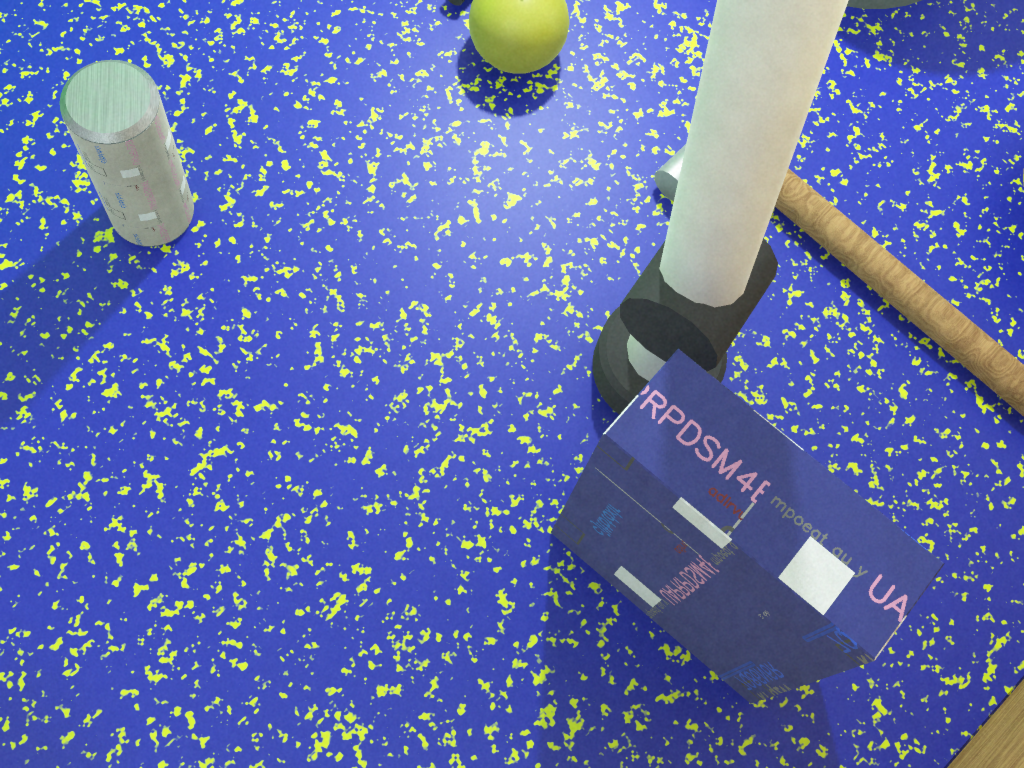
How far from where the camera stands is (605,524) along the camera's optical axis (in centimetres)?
65.9

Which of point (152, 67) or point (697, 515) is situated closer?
point (697, 515)

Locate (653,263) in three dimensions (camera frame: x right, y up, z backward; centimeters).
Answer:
(7.6, 6.5, -66.1)

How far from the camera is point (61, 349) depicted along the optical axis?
0.76 meters

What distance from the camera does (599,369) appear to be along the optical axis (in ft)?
2.50

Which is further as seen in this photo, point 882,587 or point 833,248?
point 833,248

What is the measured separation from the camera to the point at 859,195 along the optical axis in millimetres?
848

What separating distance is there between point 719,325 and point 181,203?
345mm

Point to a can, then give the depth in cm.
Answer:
(128,150), 67.6 cm

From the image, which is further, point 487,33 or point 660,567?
point 487,33

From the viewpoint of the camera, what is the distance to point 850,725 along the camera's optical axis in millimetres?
725

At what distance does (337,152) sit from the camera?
2.699 ft

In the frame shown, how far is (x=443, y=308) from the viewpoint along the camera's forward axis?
791mm

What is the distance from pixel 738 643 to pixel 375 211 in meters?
0.36

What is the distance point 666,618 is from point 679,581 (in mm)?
76

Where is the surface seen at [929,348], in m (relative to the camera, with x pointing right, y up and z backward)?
(0.275, 0.023, -0.813)

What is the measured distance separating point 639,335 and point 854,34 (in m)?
0.36

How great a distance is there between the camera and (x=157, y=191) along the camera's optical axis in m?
0.73
